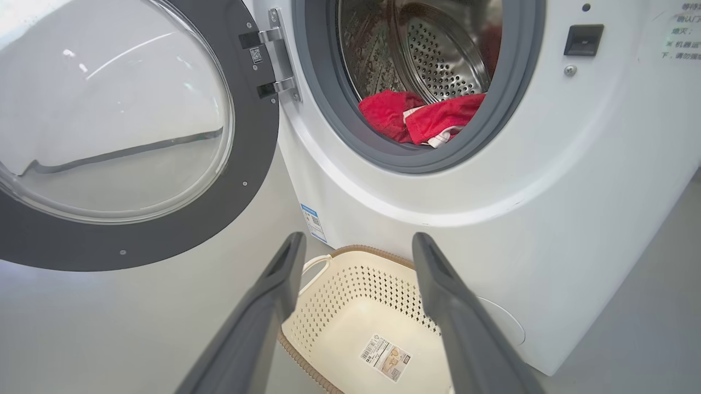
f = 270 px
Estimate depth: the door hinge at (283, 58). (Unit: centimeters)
42.6 cm, roughly.
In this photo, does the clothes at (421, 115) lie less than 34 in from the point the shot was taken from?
yes
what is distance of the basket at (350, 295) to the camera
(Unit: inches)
That's 21.6 in.
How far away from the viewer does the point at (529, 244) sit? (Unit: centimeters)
Roughly 28.7 cm from the viewpoint.
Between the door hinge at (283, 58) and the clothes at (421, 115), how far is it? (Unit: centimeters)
Somewhere around 23.7 cm.
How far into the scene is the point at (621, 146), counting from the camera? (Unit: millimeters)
190 mm, roughly.
